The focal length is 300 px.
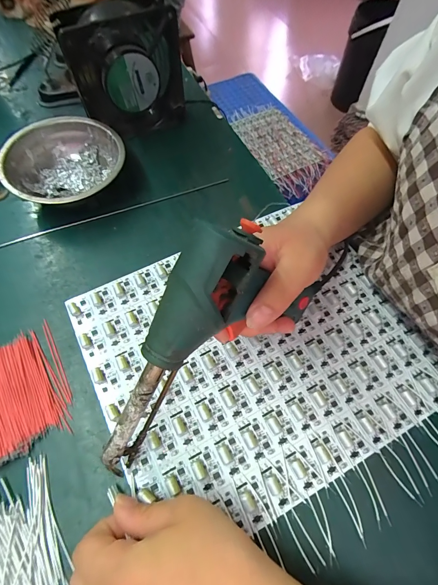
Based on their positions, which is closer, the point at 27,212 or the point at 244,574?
the point at 244,574

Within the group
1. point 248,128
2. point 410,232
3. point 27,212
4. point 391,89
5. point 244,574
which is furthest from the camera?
point 248,128

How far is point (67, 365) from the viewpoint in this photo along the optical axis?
260 millimetres

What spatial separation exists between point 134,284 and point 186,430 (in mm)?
144

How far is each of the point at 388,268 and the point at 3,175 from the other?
1.228 ft

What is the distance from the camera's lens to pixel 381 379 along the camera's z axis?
0.847ft

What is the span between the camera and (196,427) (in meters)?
0.23

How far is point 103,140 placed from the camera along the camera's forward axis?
361 millimetres

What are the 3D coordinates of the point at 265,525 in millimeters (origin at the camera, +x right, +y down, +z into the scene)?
(33, 167, 207)

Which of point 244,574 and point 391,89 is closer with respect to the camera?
point 244,574

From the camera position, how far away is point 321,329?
27.8cm

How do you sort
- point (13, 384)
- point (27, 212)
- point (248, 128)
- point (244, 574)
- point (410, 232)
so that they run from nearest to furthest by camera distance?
point (244, 574), point (410, 232), point (13, 384), point (27, 212), point (248, 128)

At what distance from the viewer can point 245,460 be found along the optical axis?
22.5 cm

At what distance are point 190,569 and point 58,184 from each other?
1.232 ft

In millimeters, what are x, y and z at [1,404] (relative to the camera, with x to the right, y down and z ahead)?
(-172, 89, 231)

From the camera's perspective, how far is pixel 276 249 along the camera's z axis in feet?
0.67

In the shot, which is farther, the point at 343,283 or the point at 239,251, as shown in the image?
the point at 343,283

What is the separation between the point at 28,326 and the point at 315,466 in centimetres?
27.5

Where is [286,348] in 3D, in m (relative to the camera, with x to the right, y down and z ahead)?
(0.060, 0.051, 0.268)

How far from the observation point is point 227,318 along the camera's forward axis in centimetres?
18.7

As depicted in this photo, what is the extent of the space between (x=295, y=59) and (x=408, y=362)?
7.990 feet

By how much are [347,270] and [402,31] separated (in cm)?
146.6

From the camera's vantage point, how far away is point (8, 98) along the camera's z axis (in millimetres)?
451
